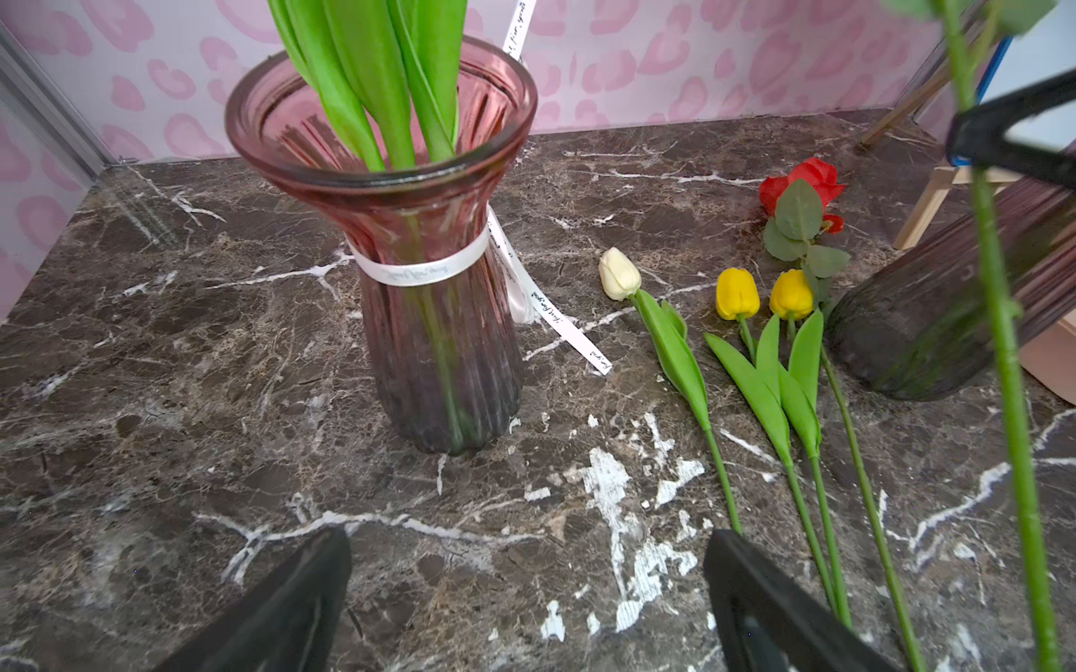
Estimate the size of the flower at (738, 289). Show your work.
Physical span ≈ 4.3 cm
Edge pixels: (738, 268), (738, 318)
Span in the image = 318 - 268 = 50 px
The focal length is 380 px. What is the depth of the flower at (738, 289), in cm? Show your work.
Distance = focal length * physical span / span in the image = 380 * 4.3 / 50 = 32.7 cm
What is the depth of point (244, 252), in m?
0.376
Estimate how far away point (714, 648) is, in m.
0.223
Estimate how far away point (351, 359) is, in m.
0.316
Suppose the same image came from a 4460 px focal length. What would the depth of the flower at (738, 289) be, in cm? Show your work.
Distance = focal length * physical span / span in the image = 4460 * 4.3 / 50 = 383.6 cm
